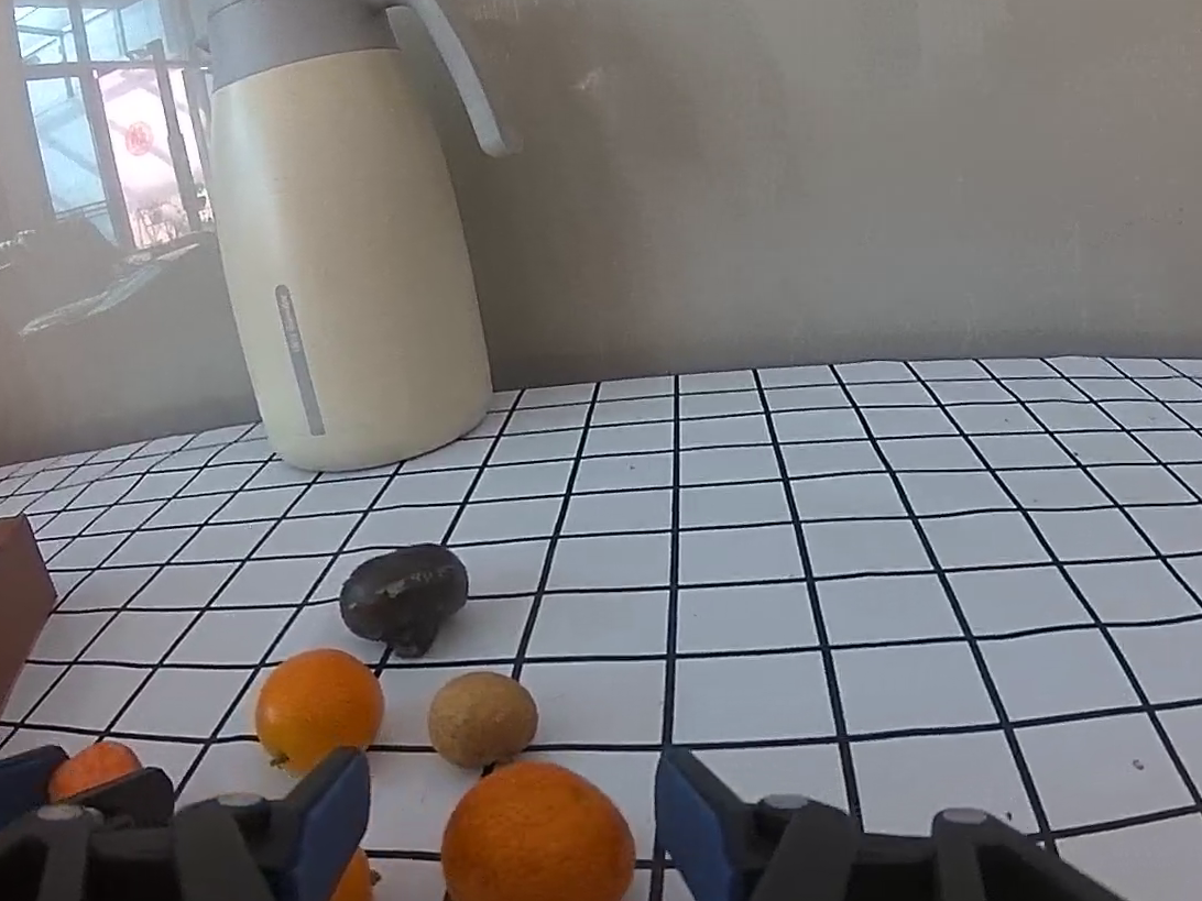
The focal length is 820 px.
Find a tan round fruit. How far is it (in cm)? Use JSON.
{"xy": [481, 716], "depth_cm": 20.2}
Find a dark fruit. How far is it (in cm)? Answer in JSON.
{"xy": [402, 596], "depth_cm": 25.0}
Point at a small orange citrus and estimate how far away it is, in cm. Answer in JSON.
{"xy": [536, 850], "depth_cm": 13.1}
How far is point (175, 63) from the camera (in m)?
0.45
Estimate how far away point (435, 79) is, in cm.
41.5
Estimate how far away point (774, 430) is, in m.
0.37
